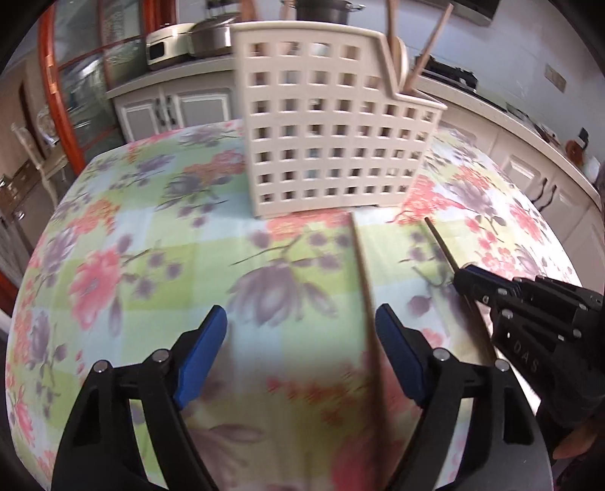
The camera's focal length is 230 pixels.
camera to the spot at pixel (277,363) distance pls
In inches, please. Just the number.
4.8

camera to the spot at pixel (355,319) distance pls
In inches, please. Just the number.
5.6

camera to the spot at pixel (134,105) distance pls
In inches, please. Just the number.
26.5

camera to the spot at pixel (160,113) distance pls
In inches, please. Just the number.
27.2

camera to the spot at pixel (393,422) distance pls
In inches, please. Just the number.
3.9

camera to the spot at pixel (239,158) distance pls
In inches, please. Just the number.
10.1

